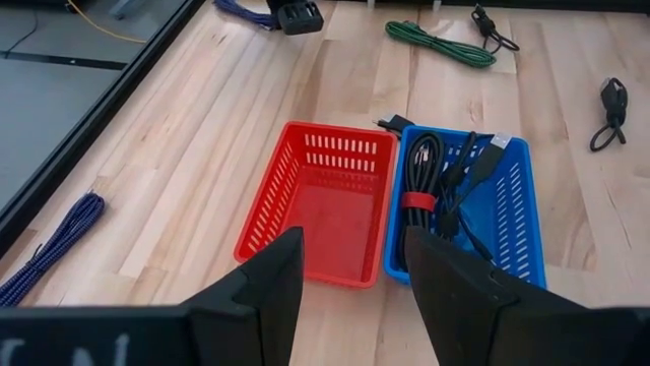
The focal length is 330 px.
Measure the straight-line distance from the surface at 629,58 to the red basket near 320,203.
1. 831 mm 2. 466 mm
2
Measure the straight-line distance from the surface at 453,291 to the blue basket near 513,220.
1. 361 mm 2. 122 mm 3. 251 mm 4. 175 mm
3
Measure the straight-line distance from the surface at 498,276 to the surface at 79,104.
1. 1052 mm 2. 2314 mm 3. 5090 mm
2
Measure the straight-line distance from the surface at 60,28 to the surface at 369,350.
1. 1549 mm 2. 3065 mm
2
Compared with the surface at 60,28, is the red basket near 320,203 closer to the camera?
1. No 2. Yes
2
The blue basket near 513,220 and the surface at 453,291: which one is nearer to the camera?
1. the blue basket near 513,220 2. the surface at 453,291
2
